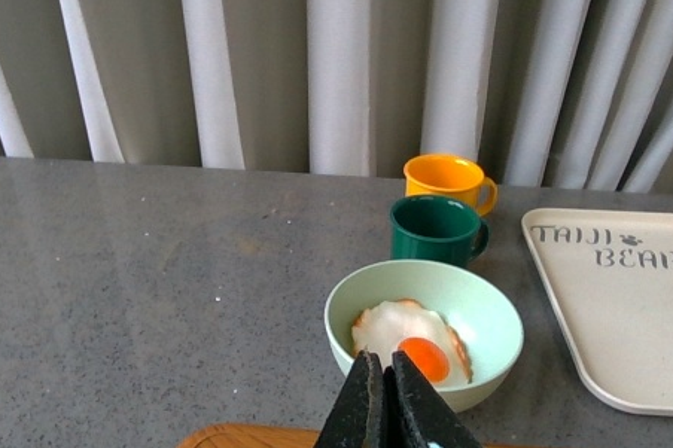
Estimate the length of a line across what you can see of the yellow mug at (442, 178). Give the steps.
Actual size ≈ 9.5 cm
Endpoints: (403, 168), (496, 192)
Size in pixels = √((496 - 403)² + (192 - 168)²) = 96 px
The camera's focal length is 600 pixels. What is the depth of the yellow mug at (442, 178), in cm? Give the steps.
Depth = focal length × actual size / size in pixels = 600 × 9.5 / 96 = 59.4 cm
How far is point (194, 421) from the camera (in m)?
0.390
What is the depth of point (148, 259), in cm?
55.1
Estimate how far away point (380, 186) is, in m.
0.682
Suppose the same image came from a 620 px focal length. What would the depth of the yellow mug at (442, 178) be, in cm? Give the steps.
Depth = focal length × actual size / size in pixels = 620 × 9.5 / 96 = 61.4 cm
